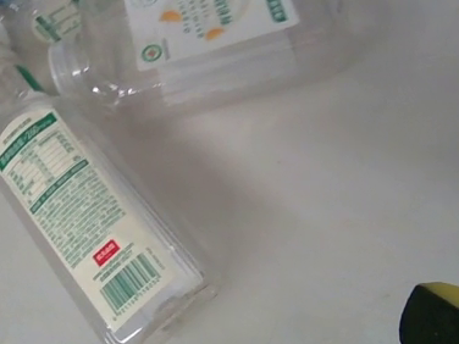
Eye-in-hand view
- camera-to-long-label bottle located at [97, 236] distance: 8.5 inches
- gripper advance to level with the wide bottle located at [208, 22]: 7.3 inches
- lateral correction for the long-label bottle located at [97, 236]: left 1.2 inches
- the wide bottle located at [208, 22] lateral offset from jaws: right 0.9 inches
